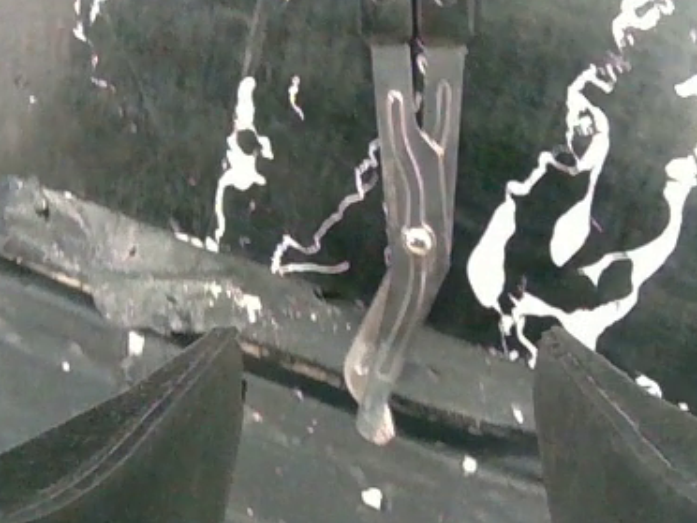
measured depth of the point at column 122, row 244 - 218 millimeters
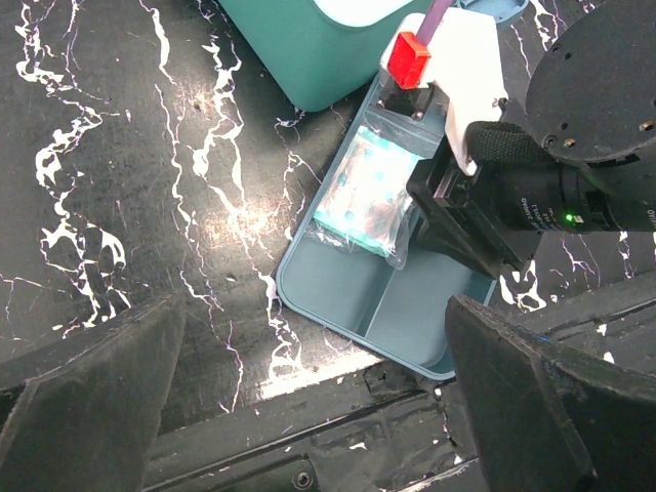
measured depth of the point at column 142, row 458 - 115 millimeters
